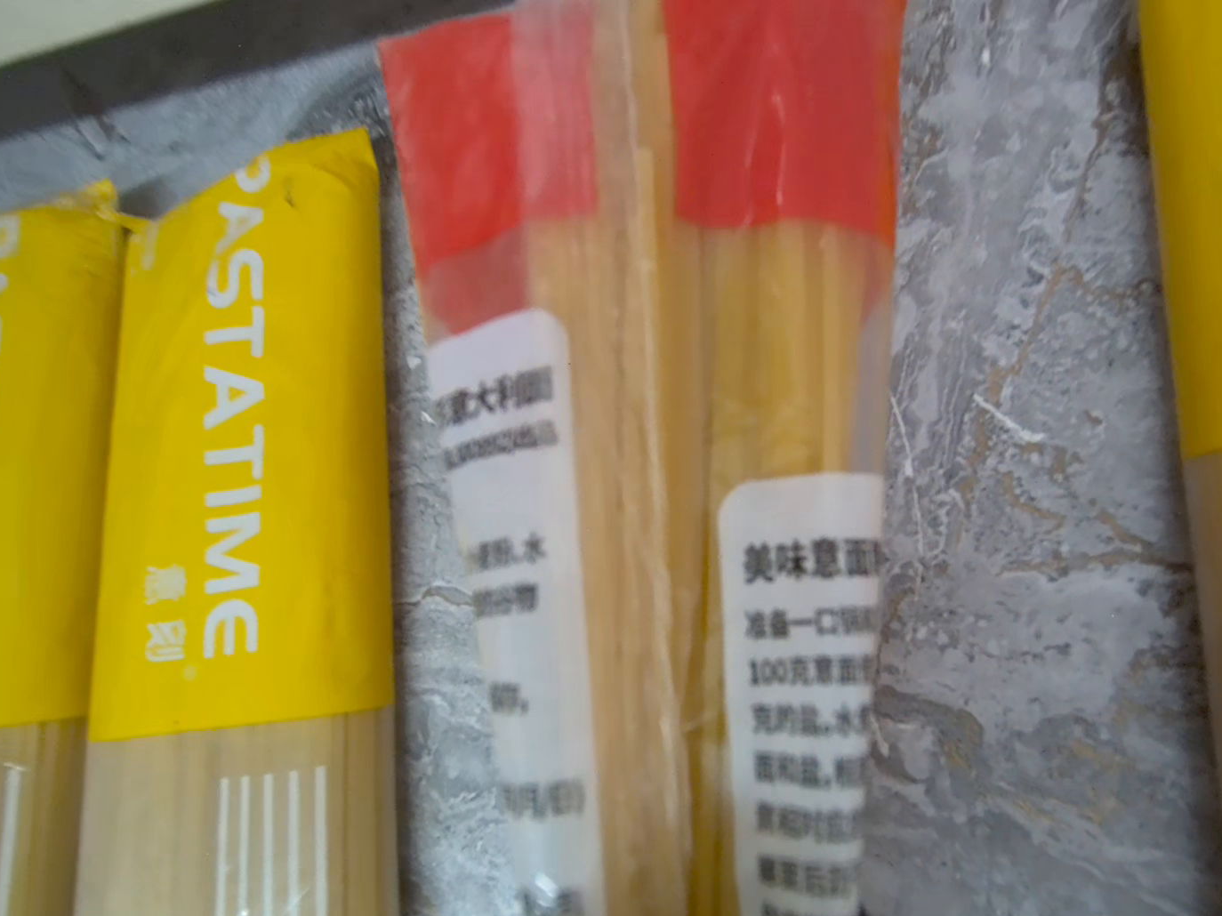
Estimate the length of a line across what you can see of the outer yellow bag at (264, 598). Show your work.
Real span ~ 7.6 cm
Opposite edges: (101, 598), (389, 598)
Span in the image = 389 - 101 = 288 px
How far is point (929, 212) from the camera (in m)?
0.15
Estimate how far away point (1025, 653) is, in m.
0.13
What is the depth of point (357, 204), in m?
0.17
